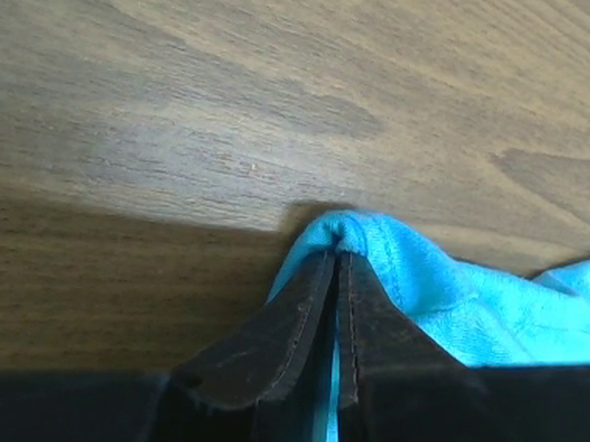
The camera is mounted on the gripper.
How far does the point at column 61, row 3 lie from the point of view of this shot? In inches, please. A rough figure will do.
4
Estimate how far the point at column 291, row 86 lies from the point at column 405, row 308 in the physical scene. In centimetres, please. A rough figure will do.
6
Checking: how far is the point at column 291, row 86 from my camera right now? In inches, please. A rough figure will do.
5
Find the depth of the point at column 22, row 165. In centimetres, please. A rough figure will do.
11
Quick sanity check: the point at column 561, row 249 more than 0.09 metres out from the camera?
Yep
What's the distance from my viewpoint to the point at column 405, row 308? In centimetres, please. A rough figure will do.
16
